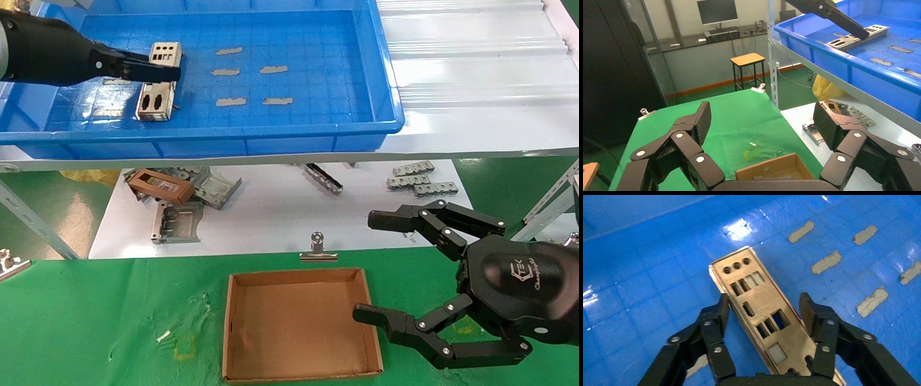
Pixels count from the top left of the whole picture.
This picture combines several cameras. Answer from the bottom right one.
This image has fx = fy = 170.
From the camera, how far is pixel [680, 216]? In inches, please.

approximately 8.0 inches

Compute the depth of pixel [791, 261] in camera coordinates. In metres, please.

approximately 0.195 metres

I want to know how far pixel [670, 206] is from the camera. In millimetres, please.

approximately 201 millimetres

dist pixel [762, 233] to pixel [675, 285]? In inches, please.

approximately 4.4 inches

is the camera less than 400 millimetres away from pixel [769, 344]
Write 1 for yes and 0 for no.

1

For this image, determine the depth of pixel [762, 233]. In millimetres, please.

approximately 205 millimetres

